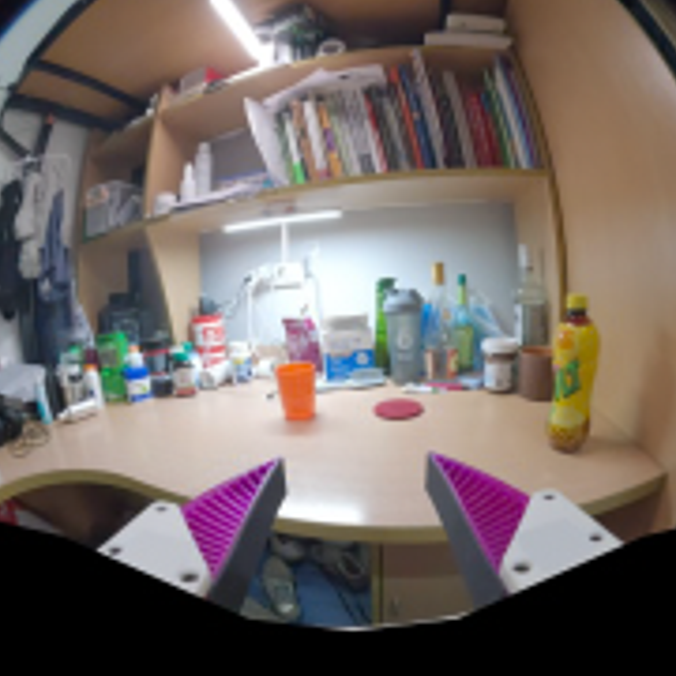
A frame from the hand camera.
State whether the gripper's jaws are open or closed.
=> open
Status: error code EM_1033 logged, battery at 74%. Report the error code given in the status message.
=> EM_1033
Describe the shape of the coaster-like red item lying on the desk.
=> It is flat and round.
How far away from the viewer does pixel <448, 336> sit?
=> about 27.7 inches
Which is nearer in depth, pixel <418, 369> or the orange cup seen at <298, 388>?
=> the orange cup seen at <298, 388>
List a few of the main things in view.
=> desk, books, bottles, cup, shelves, lamp
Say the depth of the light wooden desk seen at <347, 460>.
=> about 16.9 inches
